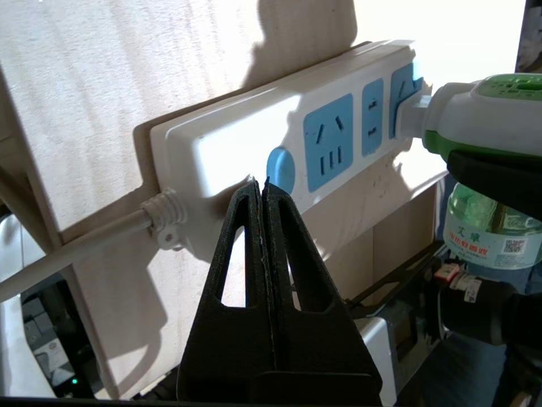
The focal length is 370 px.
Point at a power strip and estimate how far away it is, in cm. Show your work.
Position in the image: (303, 130)
Opposite edges: (270, 83), (317, 202)
Size in the image = √((317 - 270)² + (202 - 83)²) = 128 px
Real size ≈ 5.6 cm
Depth = focal length · real size / size in the image = 370 · 5.6 / 128 = 16.2 cm
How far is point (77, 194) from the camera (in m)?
0.12
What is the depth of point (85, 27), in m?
0.11
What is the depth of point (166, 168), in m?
0.13
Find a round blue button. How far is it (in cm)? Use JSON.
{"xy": [280, 161], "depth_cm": 14.3}
